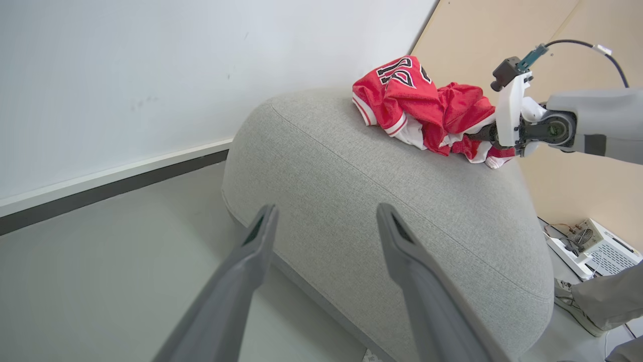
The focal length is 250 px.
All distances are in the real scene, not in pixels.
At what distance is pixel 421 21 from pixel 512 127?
133.1 cm

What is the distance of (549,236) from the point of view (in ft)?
3.660

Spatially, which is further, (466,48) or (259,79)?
(466,48)

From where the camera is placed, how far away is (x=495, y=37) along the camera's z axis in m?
1.173

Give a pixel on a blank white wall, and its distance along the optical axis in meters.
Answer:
(151, 75), 0.421 meters

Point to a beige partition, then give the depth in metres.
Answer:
[577,171], 1.119 metres

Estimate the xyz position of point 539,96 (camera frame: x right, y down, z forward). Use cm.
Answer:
(108.7, -38.2, 116.3)

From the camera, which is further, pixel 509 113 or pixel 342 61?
pixel 342 61

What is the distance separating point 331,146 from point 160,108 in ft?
1.178

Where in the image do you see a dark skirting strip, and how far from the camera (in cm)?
[101,193], 46.3 cm

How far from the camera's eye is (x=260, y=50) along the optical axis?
23.25 inches

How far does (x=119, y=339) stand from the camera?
1.076ft

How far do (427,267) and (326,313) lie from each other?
1.567 feet

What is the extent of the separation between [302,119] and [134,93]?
30.1 cm

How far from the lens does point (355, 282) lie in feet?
1.154

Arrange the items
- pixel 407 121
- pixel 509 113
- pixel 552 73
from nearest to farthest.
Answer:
pixel 509 113 < pixel 407 121 < pixel 552 73

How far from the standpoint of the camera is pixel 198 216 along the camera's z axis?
0.529 m

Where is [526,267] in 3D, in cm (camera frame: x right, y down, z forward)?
(25.8, 11.6, 29.5)

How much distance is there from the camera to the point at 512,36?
3.725ft

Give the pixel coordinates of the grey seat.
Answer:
[377, 201]

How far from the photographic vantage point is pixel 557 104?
30.3 centimetres
